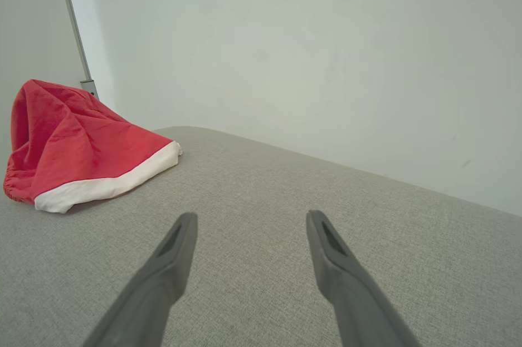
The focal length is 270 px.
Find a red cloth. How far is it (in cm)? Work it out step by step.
Position in the image: (76, 143)
Endpoints: (11, 137), (140, 164)
Span in the image = sqrt((140 - 11)^2 + (164 - 137)^2) = 132 px
Actual span ≈ 17.7 cm
Distance from the camera = focal length * actual span / span in the image = 270 * 17.7 / 132 = 36.2 cm
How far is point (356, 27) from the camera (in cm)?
48.4
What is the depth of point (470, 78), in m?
0.421
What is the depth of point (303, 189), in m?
0.335
